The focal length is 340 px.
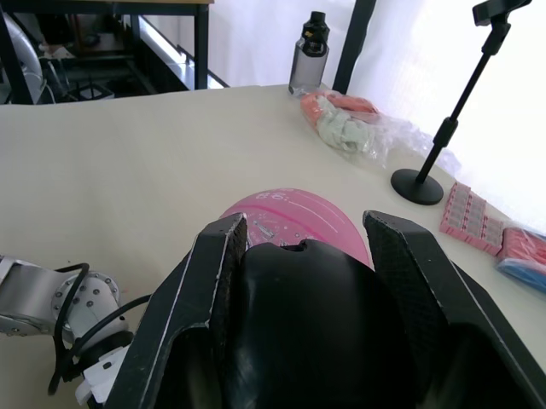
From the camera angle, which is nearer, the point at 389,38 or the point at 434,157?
the point at 434,157

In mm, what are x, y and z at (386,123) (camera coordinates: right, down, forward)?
(229, -162, 682)

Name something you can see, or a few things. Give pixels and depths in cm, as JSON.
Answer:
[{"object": "ball", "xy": [290, 217], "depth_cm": 29.5}]

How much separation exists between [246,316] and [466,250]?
1.888ft

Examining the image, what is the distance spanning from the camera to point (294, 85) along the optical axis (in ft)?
2.823

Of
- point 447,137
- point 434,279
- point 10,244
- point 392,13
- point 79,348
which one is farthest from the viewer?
point 392,13

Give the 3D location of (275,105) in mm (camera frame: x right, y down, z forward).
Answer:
(1, -240, 825)

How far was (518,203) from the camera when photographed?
2.343 ft

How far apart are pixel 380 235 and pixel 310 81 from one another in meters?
0.820

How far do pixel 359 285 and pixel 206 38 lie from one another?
158.4 centimetres

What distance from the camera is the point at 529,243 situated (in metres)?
0.537

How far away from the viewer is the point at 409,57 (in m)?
0.855

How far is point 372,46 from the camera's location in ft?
3.078

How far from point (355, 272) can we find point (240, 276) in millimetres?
27

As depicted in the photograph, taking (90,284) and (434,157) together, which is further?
(434,157)

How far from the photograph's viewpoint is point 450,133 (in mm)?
564

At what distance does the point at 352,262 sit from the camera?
0.082m

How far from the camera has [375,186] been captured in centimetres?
63.3
